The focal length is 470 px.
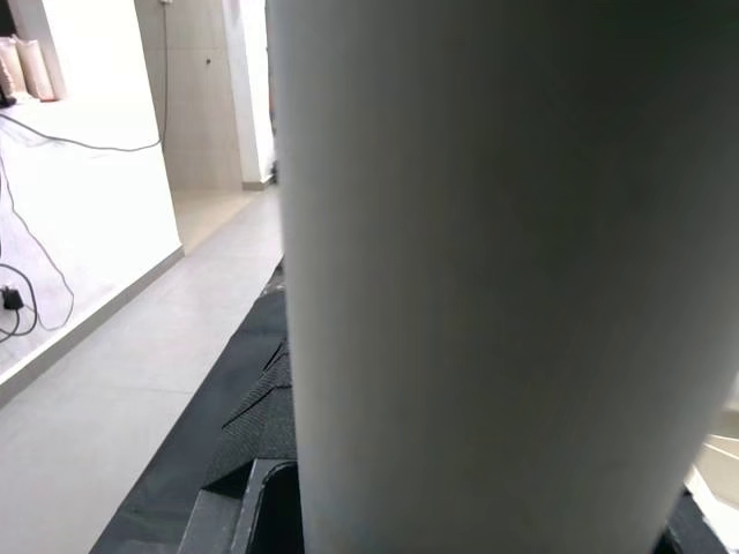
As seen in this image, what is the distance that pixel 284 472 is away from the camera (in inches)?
3.02

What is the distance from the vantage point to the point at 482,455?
0.07 meters

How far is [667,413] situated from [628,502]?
16mm

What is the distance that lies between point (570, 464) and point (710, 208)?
1.62 inches

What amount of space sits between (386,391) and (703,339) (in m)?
0.04

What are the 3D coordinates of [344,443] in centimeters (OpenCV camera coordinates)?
(-0.4, 2.9, 8.1)

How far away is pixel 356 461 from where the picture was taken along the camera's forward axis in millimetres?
81

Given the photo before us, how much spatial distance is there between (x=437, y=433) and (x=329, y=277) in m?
0.03

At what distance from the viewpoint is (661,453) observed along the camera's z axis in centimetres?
7.0

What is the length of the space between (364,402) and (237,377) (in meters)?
0.38

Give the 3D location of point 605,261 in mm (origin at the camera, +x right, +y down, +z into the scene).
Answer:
(24, -1, 48)

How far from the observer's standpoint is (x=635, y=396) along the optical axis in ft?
0.21

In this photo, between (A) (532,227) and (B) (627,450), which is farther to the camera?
(B) (627,450)

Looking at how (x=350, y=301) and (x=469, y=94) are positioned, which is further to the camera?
(x=350, y=301)

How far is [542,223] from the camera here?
4.7 centimetres

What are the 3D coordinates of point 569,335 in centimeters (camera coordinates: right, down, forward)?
(2.2, 0.7, 5.1)

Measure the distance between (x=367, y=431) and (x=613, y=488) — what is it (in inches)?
1.53

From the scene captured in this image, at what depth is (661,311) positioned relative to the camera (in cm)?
5.1

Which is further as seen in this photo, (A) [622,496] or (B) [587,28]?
(A) [622,496]

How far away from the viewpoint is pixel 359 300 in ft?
0.23

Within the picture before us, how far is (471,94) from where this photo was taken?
44 mm
